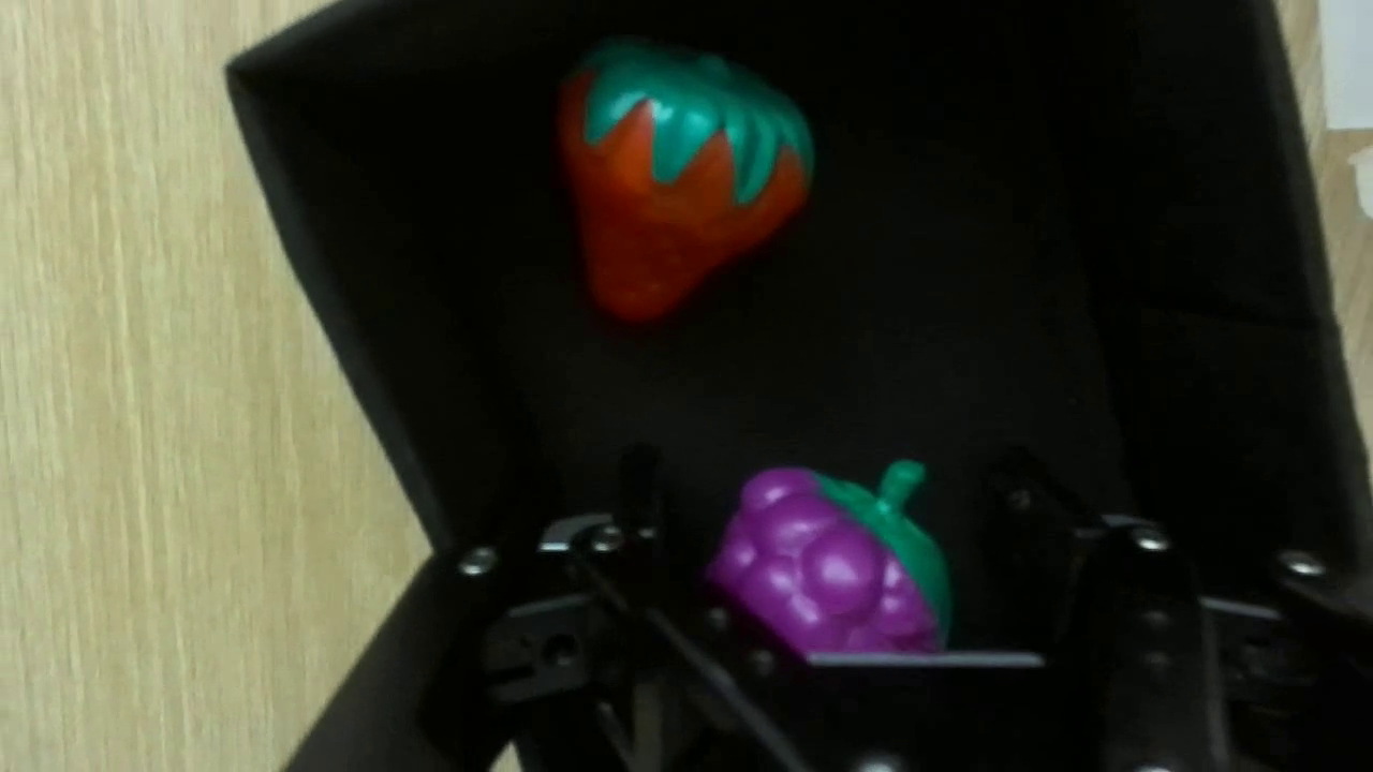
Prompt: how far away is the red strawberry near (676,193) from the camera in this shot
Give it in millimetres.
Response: 118 millimetres

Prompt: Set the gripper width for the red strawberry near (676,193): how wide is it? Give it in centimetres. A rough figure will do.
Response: 4 centimetres

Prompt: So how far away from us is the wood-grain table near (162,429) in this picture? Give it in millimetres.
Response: 180 millimetres

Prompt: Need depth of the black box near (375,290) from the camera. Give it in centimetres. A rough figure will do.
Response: 12 centimetres

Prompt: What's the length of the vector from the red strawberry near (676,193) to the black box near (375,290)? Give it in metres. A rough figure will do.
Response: 0.05 metres

